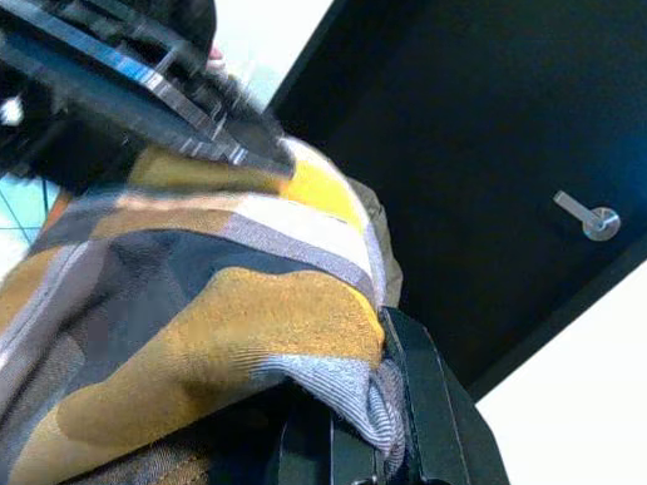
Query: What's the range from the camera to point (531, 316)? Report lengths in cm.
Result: 96.1 centimetres
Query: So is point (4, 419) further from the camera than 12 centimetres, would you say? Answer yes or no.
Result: No
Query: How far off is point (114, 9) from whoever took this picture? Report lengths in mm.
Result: 127 millimetres
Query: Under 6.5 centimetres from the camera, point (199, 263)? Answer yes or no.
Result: No
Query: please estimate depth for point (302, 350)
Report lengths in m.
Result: 0.072 metres
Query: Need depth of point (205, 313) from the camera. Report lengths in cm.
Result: 9.0 centimetres
